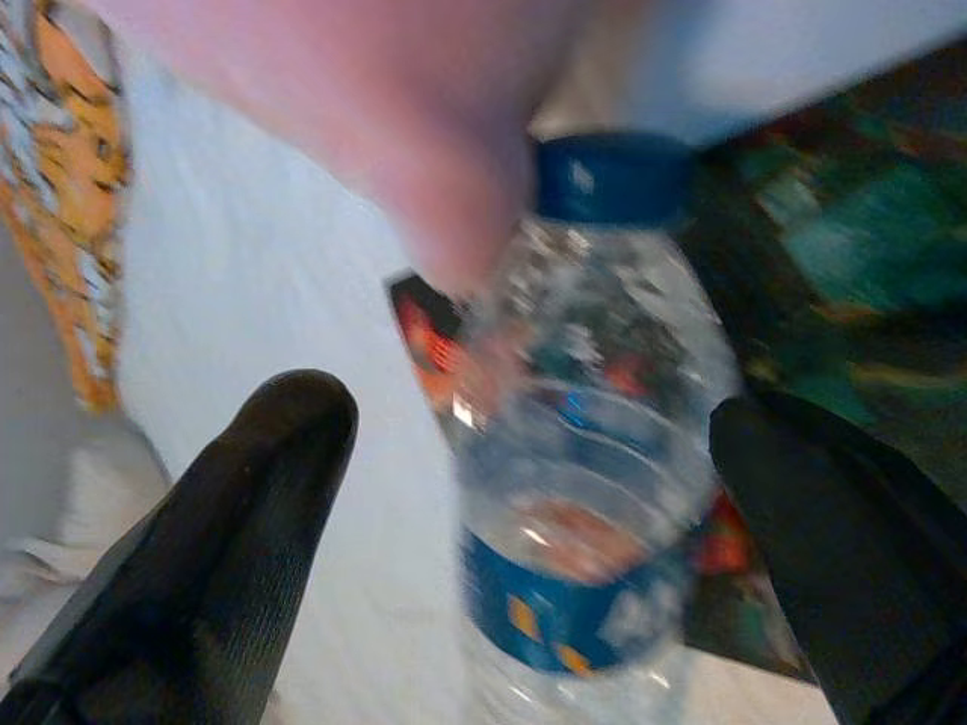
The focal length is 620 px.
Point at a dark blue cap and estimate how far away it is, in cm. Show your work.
Location: (612, 178)
Opposite edges: (538, 180), (686, 180)
Size in the image = 686 - 538 = 148 px
Actual size ~ 2.5 cm
Distance from the camera = focal length * actual size / size in the image = 620 * 2.5 / 148 = 10.5 cm
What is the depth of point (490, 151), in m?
0.090
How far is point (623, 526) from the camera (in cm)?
12.3
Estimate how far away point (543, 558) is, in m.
0.128
